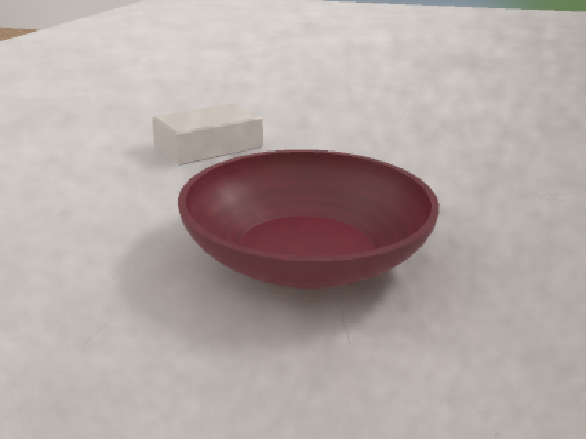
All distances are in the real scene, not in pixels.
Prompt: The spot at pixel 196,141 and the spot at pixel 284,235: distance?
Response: 0.118 meters

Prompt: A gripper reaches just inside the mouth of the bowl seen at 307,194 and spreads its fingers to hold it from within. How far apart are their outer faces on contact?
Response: 0.110 meters

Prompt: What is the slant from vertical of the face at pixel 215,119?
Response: 88 degrees

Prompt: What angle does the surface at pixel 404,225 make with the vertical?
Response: 46 degrees

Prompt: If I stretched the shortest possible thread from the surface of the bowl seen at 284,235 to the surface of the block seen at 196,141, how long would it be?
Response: 0.074 meters

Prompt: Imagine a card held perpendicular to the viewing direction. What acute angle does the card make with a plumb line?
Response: 27 degrees

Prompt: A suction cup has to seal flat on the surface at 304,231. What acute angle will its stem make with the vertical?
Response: 0 degrees

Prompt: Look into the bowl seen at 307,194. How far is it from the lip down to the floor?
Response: 0.027 meters

